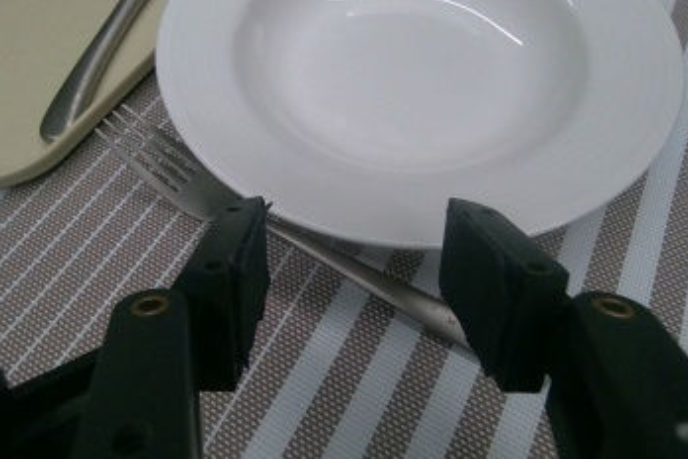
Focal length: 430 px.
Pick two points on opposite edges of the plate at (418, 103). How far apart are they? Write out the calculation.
Physical span ≈ 18.9 cm
Edge pixels: (171, 116), (677, 116)
Span in the image = 677 - 171 = 506 px
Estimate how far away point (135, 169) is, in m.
0.190
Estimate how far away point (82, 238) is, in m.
0.179
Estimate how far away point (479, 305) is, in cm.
8.4
